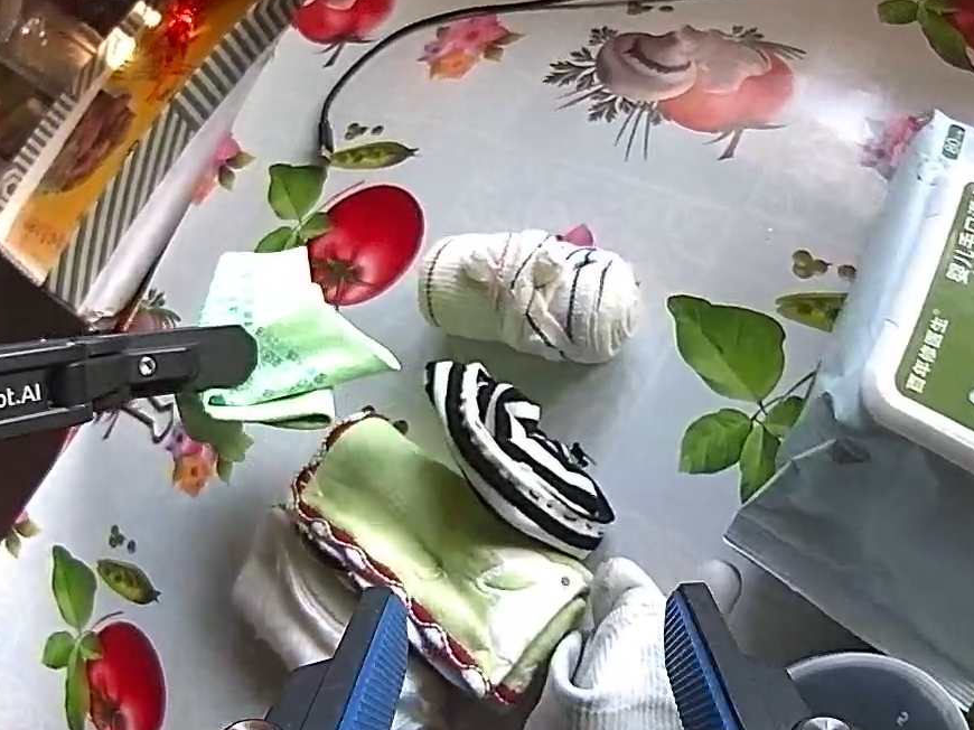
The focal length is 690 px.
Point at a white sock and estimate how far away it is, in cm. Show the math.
Position in the image: (553, 298)
Endpoints: (423, 264), (637, 318)
Size in pixels = sqrt((637 - 423)^2 + (318 - 264)^2) = 221 px
Real size: about 8.1 cm
Depth = focal length * real size / size in pixels = 690 * 8.1 / 221 = 25.3 cm
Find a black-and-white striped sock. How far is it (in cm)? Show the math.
Position in the image: (534, 479)
Endpoints: (427, 367), (598, 543)
Size in pixels = sqrt((598 - 427)^2 + (543 - 367)^2) = 245 px
Real size: about 7.9 cm
Depth = focal length * real size / size in pixels = 690 * 7.9 / 245 = 22.2 cm
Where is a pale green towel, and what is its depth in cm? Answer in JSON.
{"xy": [310, 348], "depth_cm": 20.8}
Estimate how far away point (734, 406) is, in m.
0.24
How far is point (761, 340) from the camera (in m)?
0.24
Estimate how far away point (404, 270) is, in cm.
30.3
